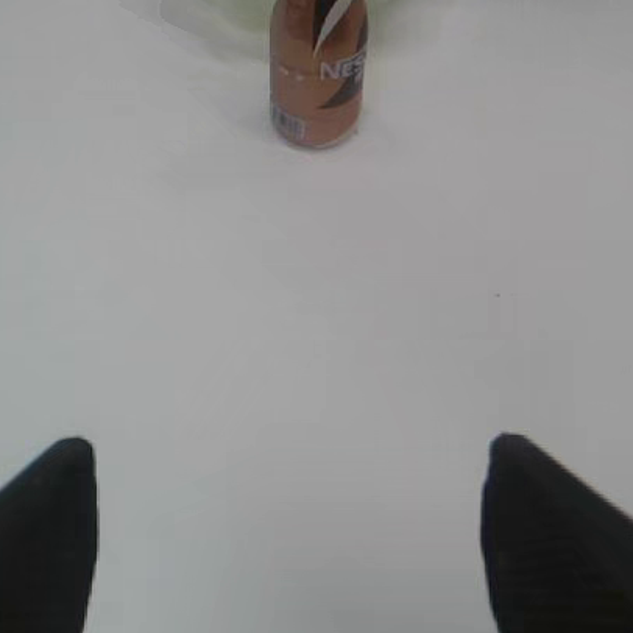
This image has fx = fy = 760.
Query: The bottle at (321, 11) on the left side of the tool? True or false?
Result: False.
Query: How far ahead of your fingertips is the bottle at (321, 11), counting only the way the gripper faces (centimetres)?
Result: Around 34.2 centimetres forward.
